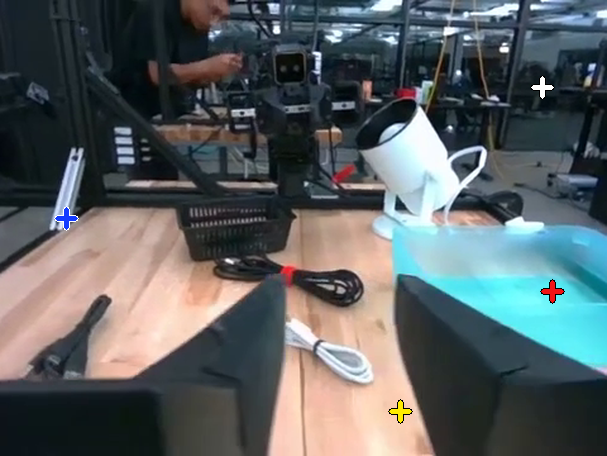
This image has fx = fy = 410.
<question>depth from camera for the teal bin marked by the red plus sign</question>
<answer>Around 48.6 cm.</answer>
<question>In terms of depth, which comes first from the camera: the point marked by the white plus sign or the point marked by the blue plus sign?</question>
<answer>The point marked by the blue plus sign is closest.</answer>
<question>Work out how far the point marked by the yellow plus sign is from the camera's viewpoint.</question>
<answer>31.4 cm, roughly.</answer>
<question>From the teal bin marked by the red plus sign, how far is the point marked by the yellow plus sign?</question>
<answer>Straight line: 28.8 cm.</answer>
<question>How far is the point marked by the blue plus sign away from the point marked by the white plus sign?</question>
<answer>It comes to 470.8 cm.</answer>
